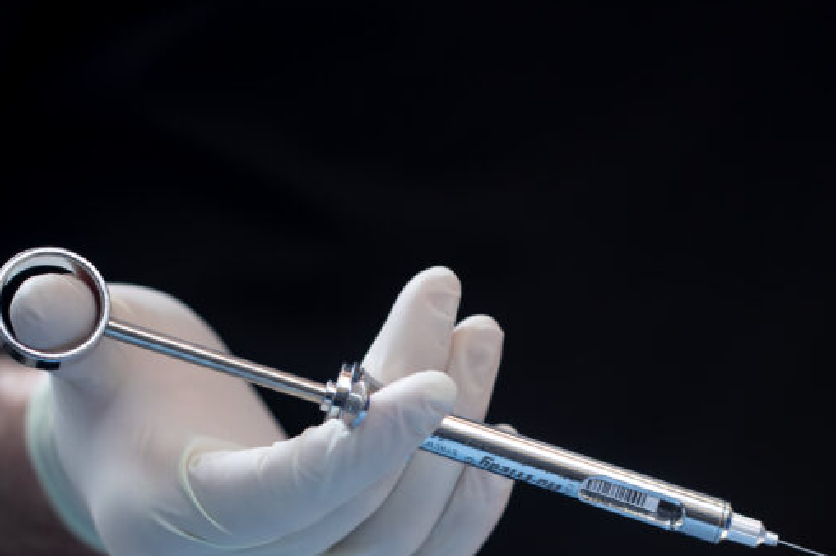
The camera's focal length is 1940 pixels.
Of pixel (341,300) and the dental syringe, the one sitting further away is pixel (341,300).
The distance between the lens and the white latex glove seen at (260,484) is 42 cm.
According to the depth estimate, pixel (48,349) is 40 cm from the camera.
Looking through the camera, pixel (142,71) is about 52 cm away.
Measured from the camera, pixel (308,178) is 53 cm away.
